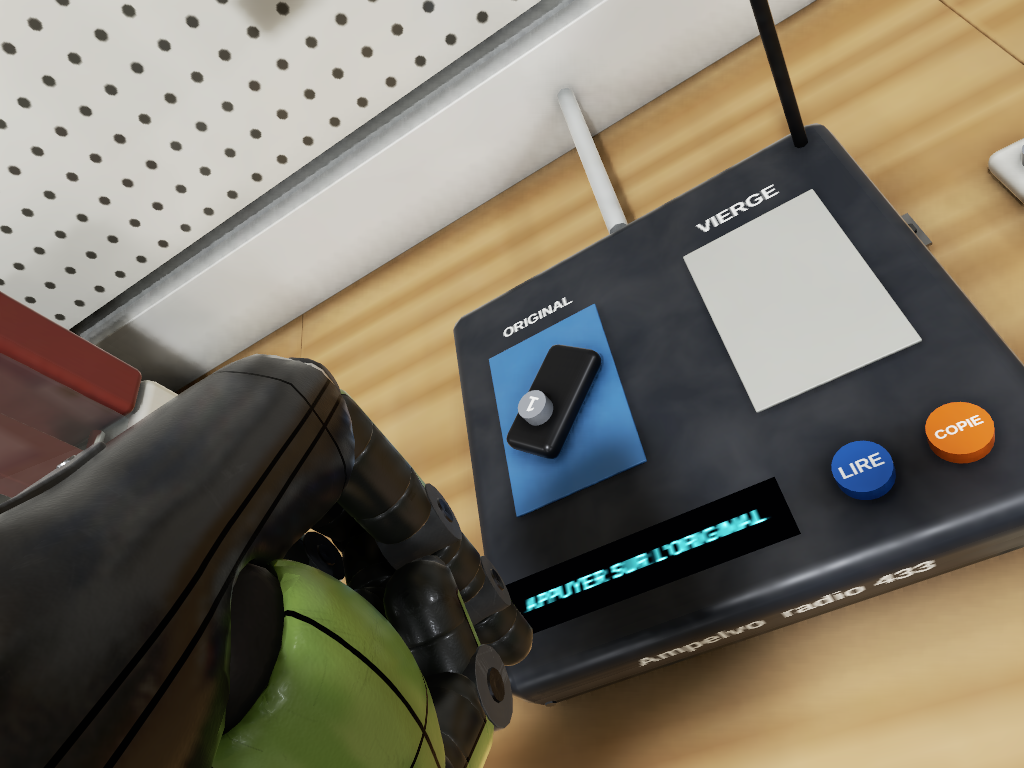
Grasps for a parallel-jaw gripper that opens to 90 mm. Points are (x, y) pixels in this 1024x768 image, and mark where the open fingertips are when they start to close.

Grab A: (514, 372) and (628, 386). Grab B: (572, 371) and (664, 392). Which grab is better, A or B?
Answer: A

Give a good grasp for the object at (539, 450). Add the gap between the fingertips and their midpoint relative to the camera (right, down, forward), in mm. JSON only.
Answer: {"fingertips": [[516, 394], [598, 419]], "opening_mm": 63, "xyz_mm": [25, 13, 411]}

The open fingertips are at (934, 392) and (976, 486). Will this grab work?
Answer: Yes

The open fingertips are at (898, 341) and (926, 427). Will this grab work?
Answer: No

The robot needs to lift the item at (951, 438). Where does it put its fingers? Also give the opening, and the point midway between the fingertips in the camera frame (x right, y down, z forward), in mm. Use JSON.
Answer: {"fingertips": [[924, 498], [989, 374]], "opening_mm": 62, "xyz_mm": [187, 21, 295]}

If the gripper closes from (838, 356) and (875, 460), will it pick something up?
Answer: No

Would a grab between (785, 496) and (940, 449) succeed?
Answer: No

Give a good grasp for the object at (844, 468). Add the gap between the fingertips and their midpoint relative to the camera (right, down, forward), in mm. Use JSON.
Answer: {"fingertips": [[847, 416], [881, 534]], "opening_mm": 57, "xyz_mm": [153, 39, 307]}

